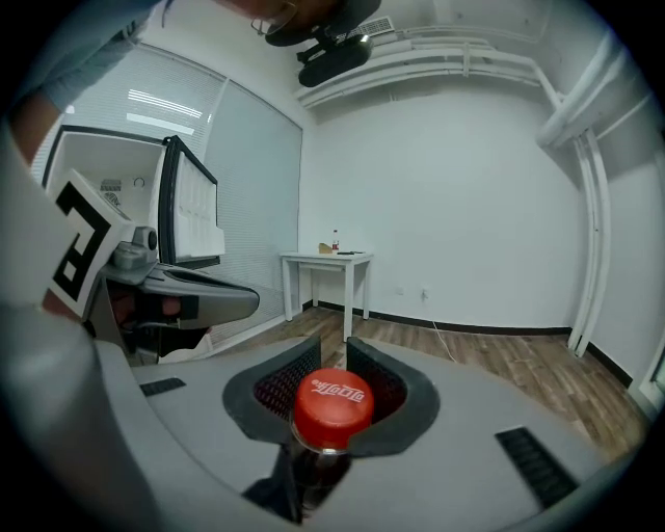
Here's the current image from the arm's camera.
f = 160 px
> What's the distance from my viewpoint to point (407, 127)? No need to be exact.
1.3 meters
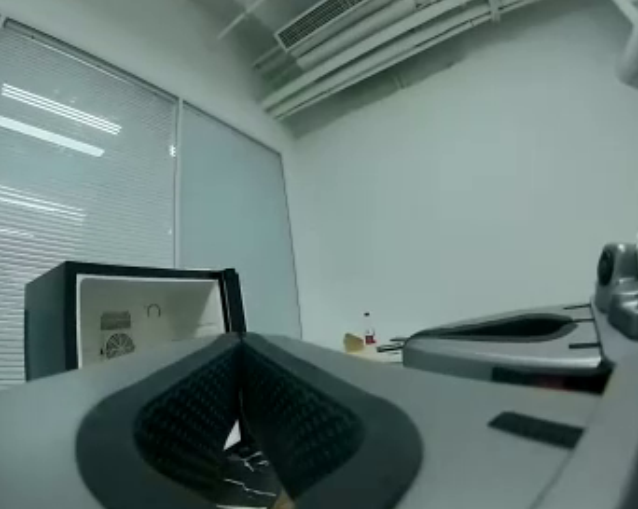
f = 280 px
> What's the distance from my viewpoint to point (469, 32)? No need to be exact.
1.8 meters
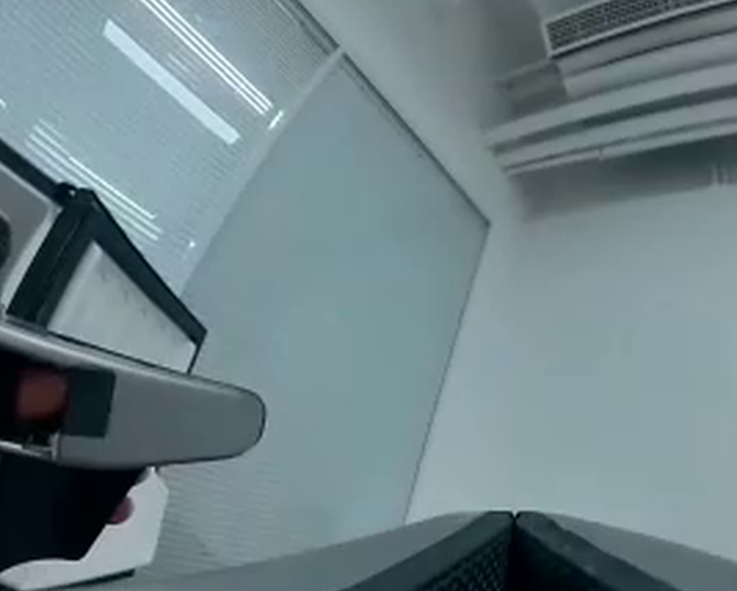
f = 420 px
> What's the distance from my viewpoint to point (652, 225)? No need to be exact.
1.6 meters
